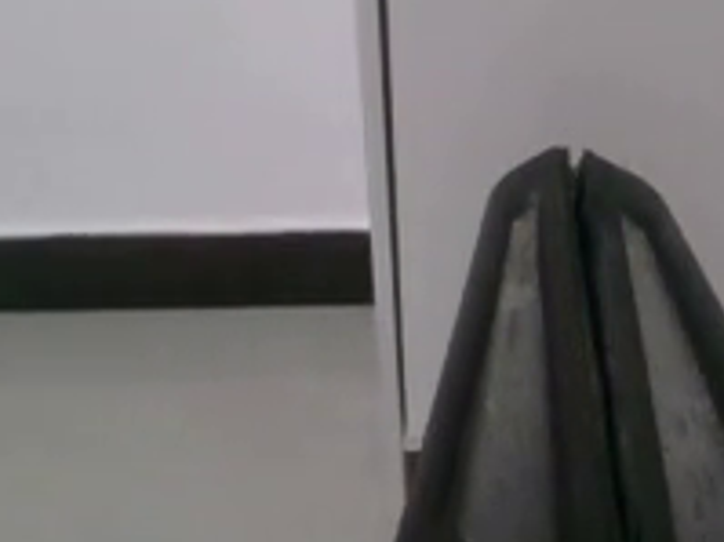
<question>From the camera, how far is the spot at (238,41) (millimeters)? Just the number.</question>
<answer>752</answer>
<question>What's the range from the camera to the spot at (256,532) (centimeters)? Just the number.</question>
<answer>76.2</answer>
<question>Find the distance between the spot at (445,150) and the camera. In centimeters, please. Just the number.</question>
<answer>49.5</answer>
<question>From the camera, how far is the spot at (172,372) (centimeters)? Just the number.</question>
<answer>84.2</answer>
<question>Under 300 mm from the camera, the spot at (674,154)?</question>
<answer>No.</answer>
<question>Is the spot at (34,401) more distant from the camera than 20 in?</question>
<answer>Yes.</answer>
